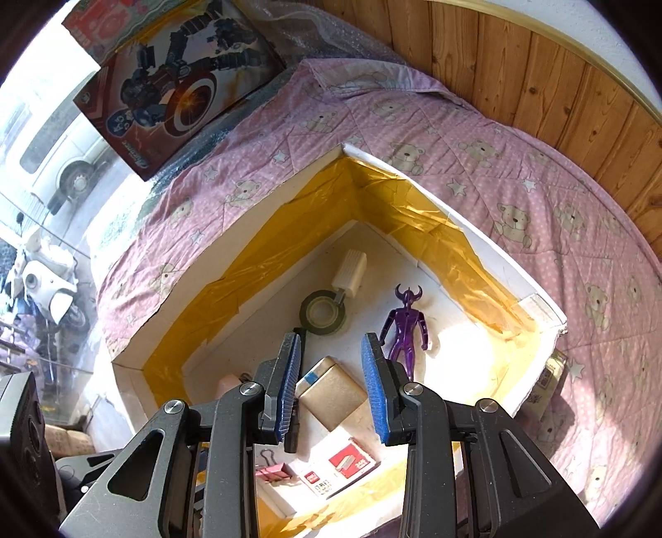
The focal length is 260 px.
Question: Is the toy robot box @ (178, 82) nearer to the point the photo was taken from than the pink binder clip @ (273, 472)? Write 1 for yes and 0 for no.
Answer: 0

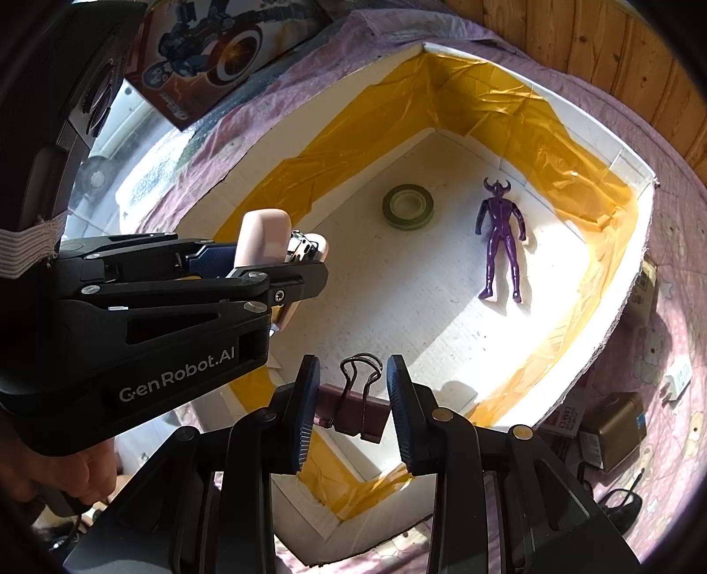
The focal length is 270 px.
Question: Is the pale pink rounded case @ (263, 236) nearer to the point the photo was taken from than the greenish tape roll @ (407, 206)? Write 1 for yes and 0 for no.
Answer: 1

